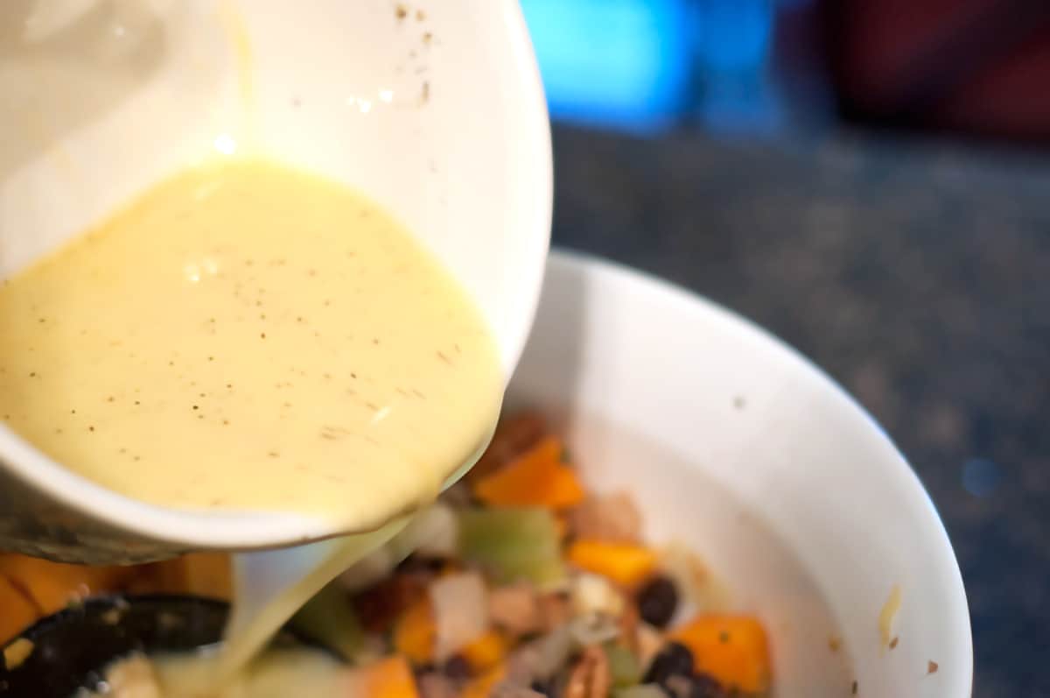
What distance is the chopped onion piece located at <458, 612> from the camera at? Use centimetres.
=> 25.6 centimetres, roughly.
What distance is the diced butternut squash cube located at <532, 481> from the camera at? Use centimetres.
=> 26.9 centimetres, roughly.
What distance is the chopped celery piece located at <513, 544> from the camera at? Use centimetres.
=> 26.4 centimetres, roughly.
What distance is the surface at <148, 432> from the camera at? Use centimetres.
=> 19.7 centimetres, roughly.
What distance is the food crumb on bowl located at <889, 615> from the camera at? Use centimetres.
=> 21.6 centimetres, roughly.
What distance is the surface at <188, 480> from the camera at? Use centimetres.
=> 19.3 centimetres, roughly.
